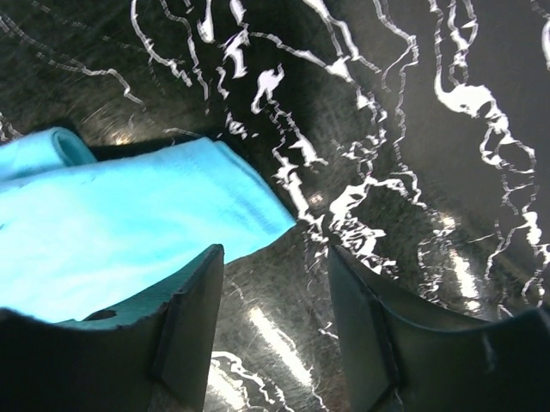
whether pixel column 404, row 184 is farther from the viewer than pixel column 469, row 342

yes

Determine whether pixel column 524, row 163 or pixel column 130, row 12 is closer to the camera.

pixel column 130, row 12

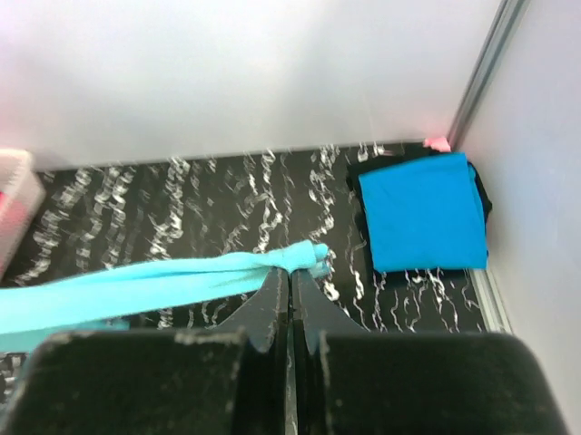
whether pixel column 268, row 264 is farther from the viewer than pixel column 388, row 33

no

Determine whether pixel column 60, row 99 or pixel column 91, row 150 is closer to the camera.

pixel column 60, row 99

